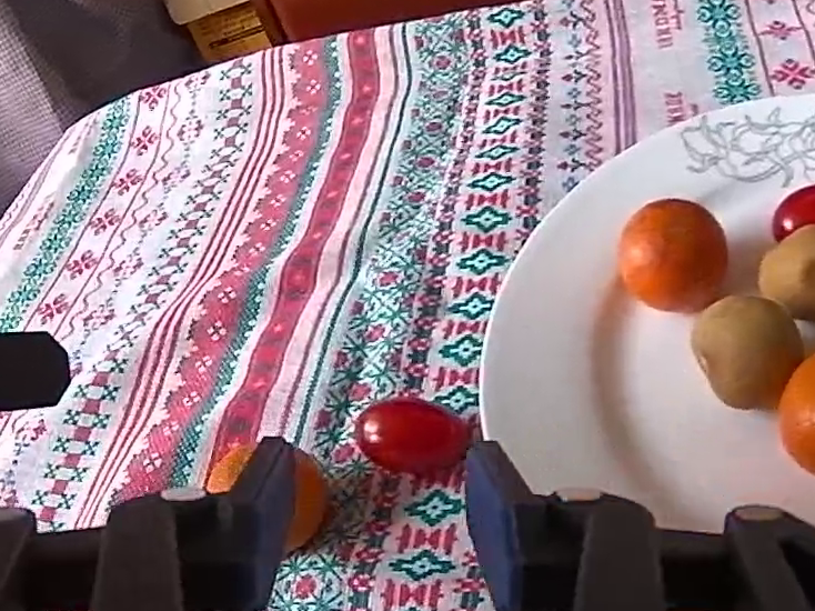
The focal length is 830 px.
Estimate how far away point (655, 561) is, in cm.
7.9
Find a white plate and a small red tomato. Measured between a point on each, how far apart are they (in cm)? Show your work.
White plate: pixel (593, 391), depth ~ 21.2 cm
Small red tomato: pixel (414, 437), depth ~ 21.5 cm
Gap across the image ~ 4.9 cm
Depth gap = 21.5 - 21.2 = 0.3 cm
Total distance = sqrt(gap across the image**2 + depth gap**2) = sqrt(4.9**2 + 0.3**2) = 4.9 cm
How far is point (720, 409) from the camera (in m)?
0.197
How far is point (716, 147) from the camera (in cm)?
25.7
